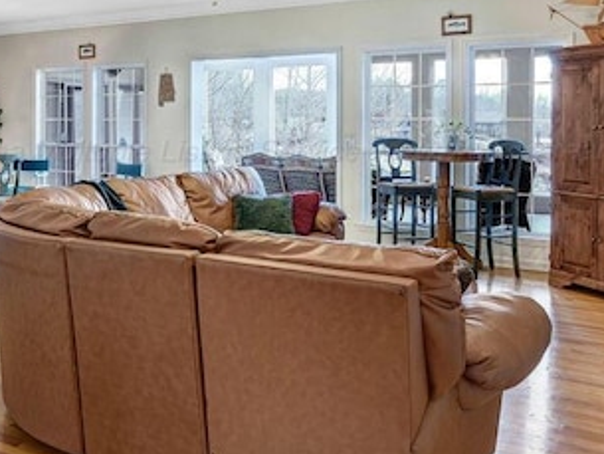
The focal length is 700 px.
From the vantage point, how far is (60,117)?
886 cm

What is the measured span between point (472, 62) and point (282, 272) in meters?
4.94

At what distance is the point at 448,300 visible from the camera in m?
1.99

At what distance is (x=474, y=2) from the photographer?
20.4 feet

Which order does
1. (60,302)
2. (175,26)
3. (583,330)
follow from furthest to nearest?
1. (175,26)
2. (583,330)
3. (60,302)

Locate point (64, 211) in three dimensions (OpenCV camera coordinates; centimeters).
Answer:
(-89, -6, 259)

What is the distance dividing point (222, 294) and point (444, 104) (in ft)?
16.1

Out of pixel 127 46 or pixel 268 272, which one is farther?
pixel 127 46

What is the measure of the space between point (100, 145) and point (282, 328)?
7.10 m

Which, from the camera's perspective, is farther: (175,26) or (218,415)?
(175,26)

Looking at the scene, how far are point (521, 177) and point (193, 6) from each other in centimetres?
396

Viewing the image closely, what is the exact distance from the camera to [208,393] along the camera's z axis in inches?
88.7

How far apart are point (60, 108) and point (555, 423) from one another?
746cm

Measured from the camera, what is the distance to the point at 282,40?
7.20m

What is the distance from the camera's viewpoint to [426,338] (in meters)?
2.00

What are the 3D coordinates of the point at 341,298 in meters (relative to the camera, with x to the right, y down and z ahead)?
(0.11, 0.19, 1.96)

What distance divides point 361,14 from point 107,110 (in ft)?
11.6

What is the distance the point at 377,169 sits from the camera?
6.50 metres

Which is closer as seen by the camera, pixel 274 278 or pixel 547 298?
pixel 274 278

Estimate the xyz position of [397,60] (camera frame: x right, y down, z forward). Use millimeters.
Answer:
(925, -1633, 6780)

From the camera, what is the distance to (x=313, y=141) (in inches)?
293

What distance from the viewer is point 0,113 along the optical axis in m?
9.06

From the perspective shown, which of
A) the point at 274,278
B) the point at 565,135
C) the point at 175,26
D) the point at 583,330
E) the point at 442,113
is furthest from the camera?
the point at 175,26
